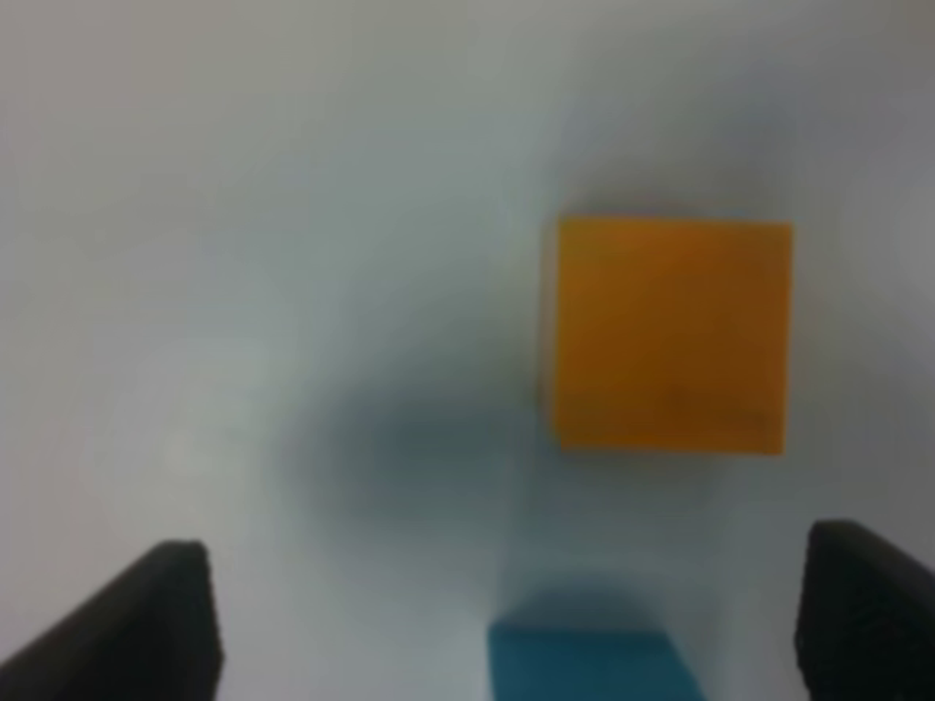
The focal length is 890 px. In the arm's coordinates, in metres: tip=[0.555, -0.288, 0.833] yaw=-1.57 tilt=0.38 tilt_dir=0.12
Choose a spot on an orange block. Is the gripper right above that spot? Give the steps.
Orange block: at (672, 336)
Where the gripper would land: (486, 482)
Offset right in the picture ≈ 0.032 m
Offset up in the picture ≈ 0.032 m
Picture right, in the arm's axes = (cos(yaw), sin(yaw)) = (cos(-1.57), sin(-1.57)) = (0.001, -1.000)
Picture up, in the arm's axes = (-sin(yaw), cos(yaw)) = (1.000, 0.001)
Move = offset right * picture right + offset up * picture up = 0.032 * (0.001, -1.000) + 0.032 * (1.000, 0.001) = (0.032, -0.032) m
New position = tip + move = (0.555, -0.288) + (0.032, -0.032) = (0.587, -0.320) m
Length of the move = sqrt(0.032^2 + (-0.032)^2) = 0.045 m
Lined up (within 0.02 m)? 0.045 >= 0.02, so no
